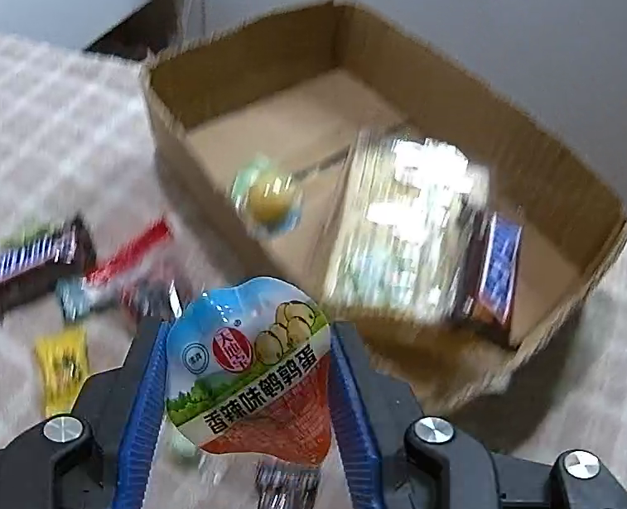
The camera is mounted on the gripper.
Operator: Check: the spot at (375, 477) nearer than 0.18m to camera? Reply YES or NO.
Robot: YES
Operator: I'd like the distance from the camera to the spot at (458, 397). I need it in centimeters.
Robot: About 17.7cm.
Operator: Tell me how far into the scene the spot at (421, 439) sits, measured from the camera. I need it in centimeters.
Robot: Somewhere near 8.0cm.
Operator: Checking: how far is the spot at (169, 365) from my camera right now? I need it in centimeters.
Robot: About 11.2cm.
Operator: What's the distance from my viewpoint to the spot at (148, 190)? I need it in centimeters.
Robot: About 31.0cm from the camera.
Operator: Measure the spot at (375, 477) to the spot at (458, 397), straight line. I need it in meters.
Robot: It's about 0.110m.
